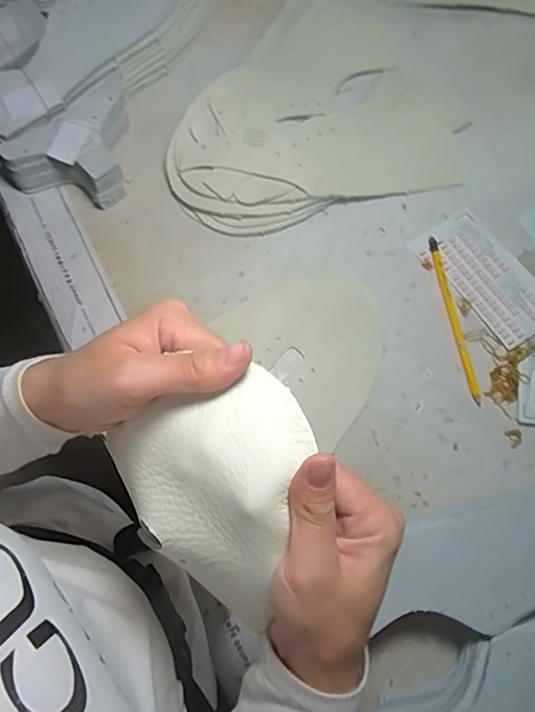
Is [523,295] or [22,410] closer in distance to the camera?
[22,410]

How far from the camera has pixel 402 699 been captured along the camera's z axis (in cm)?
44.1

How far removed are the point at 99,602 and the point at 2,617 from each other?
109 mm

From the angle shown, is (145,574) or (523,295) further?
(523,295)

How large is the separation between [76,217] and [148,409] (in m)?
0.385

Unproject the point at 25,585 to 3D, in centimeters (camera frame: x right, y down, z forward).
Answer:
(-10.6, 10.0, 21.6)

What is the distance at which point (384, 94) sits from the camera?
60.5 centimetres

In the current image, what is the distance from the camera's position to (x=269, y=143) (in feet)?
1.797

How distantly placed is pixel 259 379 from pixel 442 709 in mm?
357

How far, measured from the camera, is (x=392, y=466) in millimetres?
509

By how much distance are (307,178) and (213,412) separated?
1.261 ft

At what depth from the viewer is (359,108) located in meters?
0.592

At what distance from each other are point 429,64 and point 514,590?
552 millimetres

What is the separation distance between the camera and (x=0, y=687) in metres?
0.180

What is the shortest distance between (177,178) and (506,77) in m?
0.381

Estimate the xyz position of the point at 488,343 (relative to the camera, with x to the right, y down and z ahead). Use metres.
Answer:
(0.219, -0.011, 0.541)

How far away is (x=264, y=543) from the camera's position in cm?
22.5

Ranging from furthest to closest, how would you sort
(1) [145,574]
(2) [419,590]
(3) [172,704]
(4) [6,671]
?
1. (2) [419,590]
2. (1) [145,574]
3. (3) [172,704]
4. (4) [6,671]

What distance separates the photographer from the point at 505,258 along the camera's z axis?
565 mm

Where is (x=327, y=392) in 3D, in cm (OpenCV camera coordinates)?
(5.8, 3.7, 51.9)

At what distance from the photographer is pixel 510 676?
41.1 cm

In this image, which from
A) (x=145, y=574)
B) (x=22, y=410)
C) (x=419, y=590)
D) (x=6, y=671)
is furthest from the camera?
(x=419, y=590)
